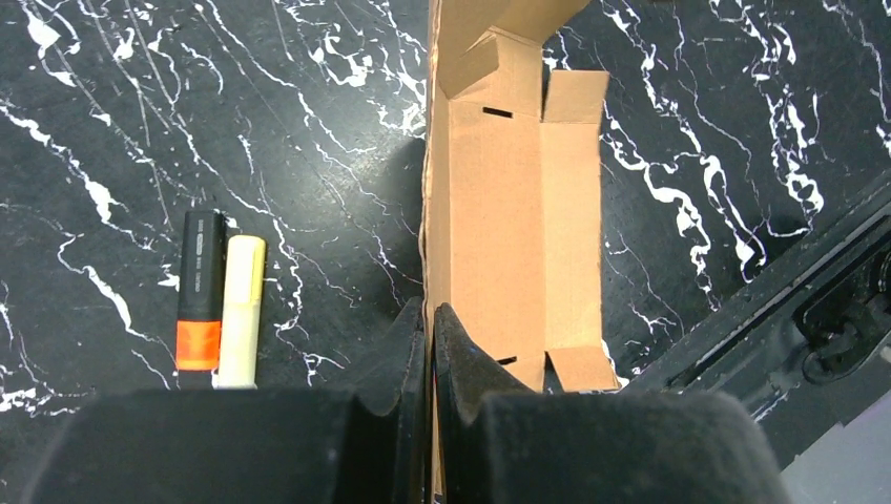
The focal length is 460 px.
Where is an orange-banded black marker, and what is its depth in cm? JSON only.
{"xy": [199, 310], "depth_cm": 29.7}
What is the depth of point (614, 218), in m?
0.36
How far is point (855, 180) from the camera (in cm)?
38.9
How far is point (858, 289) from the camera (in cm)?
38.7
